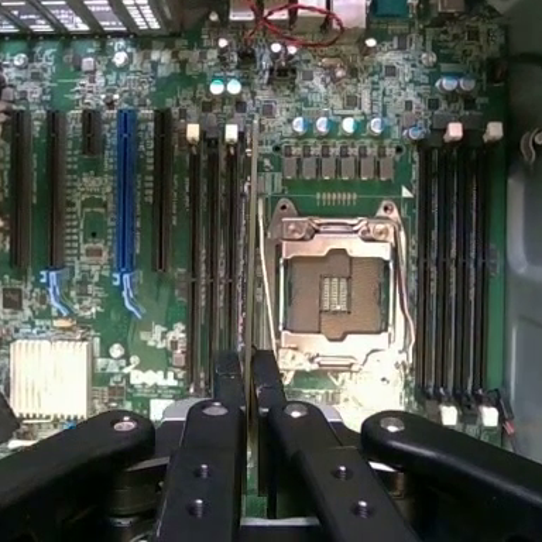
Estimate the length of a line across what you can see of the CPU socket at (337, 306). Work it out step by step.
Actual span: about 8.1 cm
Opposite edges: (337, 218), (337, 367)
Apparent span = 367 - 218 = 149 px
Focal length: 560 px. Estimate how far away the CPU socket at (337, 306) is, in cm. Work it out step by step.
Distance = focal length * actual span / apparent span = 560 * 8.1 / 149 = 30.4 cm
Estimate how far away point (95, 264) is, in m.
0.315
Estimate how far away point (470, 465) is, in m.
0.089
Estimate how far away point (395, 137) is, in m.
0.302
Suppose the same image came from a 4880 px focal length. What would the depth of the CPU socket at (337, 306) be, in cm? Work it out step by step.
Distance = focal length * actual span / apparent span = 4880 * 8.1 / 149 = 265.3 cm
